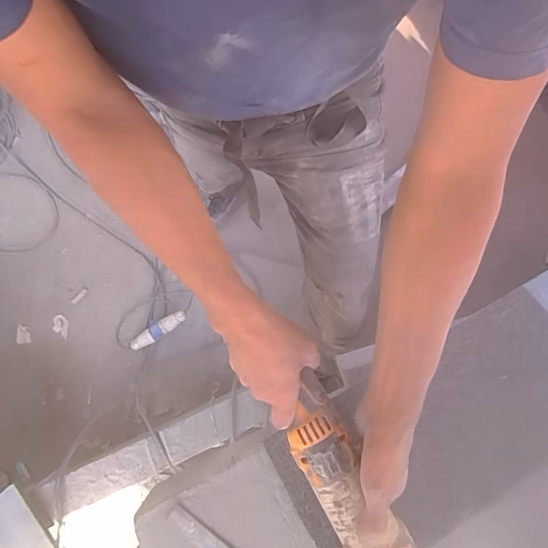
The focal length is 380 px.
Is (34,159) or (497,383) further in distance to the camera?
(34,159)

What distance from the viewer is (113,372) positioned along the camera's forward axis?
4.083ft

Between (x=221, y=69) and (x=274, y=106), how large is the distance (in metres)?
0.075

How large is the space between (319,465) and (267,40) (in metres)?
0.408

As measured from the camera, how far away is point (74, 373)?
124.6cm

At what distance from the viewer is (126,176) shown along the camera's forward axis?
12.79 inches

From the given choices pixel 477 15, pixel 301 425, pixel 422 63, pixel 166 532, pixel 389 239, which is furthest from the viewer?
pixel 422 63

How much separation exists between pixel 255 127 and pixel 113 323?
1.026 meters

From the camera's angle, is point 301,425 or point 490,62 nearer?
point 490,62

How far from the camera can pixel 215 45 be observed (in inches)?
12.94

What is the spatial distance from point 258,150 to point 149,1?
0.895 feet

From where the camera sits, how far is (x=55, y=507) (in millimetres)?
964

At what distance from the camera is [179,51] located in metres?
0.336

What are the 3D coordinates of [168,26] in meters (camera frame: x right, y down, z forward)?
(-0.085, -0.197, 0.303)

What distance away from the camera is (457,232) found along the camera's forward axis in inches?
12.15

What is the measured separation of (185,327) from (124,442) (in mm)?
403

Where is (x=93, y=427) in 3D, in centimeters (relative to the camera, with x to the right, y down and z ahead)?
(-57.3, 48.8, 118.7)

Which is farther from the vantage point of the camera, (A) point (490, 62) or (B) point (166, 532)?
(B) point (166, 532)

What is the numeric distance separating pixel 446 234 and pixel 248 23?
9.13 inches

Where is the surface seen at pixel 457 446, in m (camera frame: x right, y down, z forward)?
(0.248, 0.235, 0.507)

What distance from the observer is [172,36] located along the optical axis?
31.7 cm

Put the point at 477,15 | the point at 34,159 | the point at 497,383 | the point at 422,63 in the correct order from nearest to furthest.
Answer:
1. the point at 477,15
2. the point at 497,383
3. the point at 422,63
4. the point at 34,159

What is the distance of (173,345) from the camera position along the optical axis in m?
1.303
